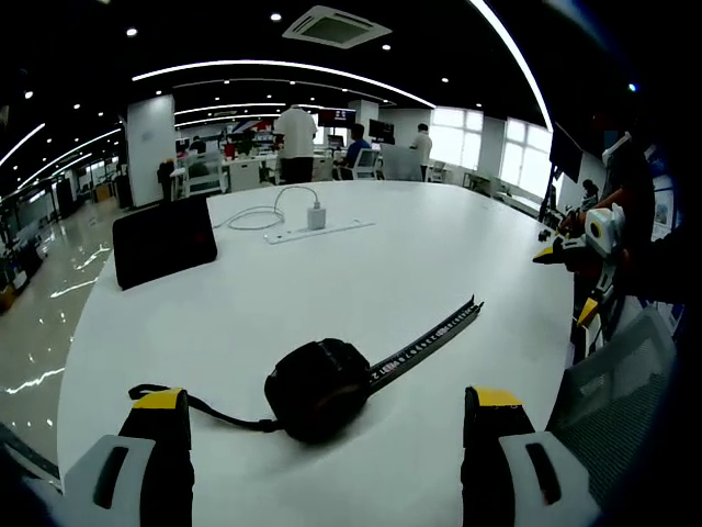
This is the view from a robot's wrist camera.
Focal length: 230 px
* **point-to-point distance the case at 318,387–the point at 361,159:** 320.2 cm
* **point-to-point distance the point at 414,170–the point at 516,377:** 182.0 cm
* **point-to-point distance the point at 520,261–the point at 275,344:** 66.9 cm
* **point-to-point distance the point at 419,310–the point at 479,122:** 626.0 cm
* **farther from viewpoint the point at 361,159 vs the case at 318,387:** the point at 361,159
